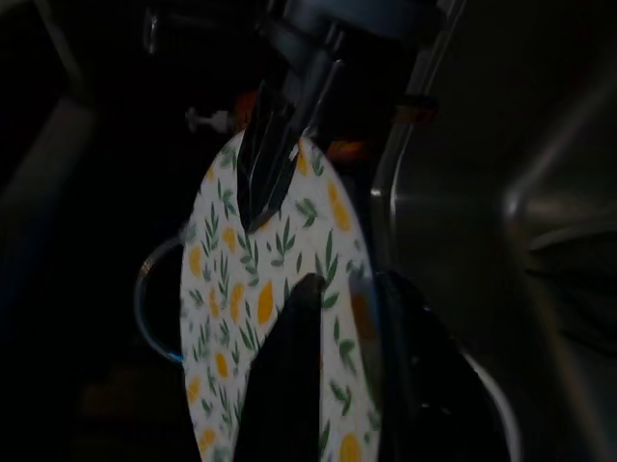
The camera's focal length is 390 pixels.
The depth of the point at (223, 432) is 21 cm.
The photo places the point at (603, 54) at a depth of 40 cm.
When the point at (282, 336) and the point at (534, 142) are compared by distance to the camera, the closer is the point at (282, 336).
From where the picture was taken, the point at (527, 88) is about 44 cm away.
